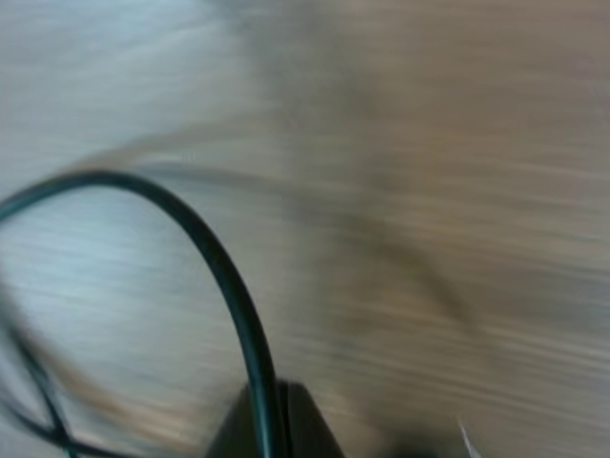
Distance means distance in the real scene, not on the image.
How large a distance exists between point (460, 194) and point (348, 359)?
0.043m

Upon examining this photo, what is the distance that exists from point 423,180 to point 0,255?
104 mm

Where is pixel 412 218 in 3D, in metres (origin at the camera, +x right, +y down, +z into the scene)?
(0.020, -0.002, 0.097)

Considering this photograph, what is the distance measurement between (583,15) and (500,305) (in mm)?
51

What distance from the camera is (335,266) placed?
4.11 inches

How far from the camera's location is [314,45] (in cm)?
8.8

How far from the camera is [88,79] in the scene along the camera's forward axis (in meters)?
0.101

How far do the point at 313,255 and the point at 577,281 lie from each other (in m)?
0.048

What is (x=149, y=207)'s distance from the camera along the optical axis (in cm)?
10.9

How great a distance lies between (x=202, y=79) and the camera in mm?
95

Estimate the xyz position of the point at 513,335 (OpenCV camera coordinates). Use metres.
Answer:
(0.040, 0.020, 0.101)

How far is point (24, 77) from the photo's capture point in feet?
0.341

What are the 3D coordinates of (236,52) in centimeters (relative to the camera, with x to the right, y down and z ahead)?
(-1.2, -3.2, 9.2)

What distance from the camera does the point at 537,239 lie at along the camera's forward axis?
0.093m

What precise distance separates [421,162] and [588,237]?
0.031 metres

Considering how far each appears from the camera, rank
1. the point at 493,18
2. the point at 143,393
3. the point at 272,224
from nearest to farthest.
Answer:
the point at 493,18
the point at 272,224
the point at 143,393

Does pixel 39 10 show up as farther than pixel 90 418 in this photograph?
No

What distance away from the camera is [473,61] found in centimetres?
8.3

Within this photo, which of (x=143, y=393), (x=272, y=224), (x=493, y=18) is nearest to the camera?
(x=493, y=18)

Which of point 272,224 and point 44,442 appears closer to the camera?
point 272,224

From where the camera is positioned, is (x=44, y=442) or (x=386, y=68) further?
(x=44, y=442)

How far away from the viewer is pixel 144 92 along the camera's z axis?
99 millimetres
